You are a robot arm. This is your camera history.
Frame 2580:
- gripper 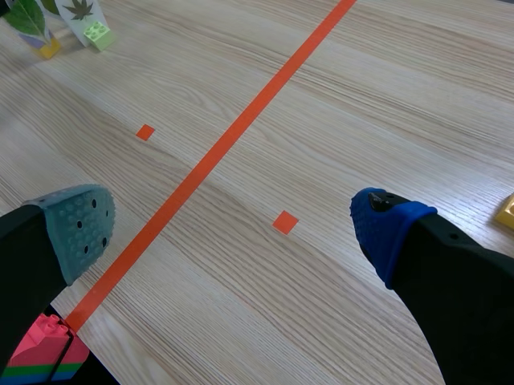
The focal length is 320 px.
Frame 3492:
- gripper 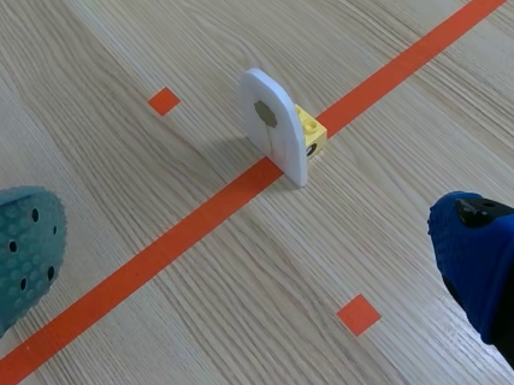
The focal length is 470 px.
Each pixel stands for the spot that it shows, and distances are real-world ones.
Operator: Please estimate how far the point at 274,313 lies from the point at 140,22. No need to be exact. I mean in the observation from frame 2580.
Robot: approx 49 centimetres
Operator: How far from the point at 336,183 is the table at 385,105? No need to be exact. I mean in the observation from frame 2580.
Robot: roughly 12 centimetres
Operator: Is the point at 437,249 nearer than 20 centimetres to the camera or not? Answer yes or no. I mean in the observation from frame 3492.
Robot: Yes
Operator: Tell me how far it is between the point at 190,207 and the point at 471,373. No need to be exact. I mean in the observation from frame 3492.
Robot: It's about 21 centimetres.
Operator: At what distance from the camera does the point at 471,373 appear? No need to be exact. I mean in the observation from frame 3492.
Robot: I'd say 26 centimetres.
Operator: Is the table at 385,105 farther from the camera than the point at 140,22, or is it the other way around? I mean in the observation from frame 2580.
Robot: The point at 140,22 lies farther out.
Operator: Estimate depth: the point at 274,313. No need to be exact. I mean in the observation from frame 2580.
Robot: Depth: 28 centimetres.
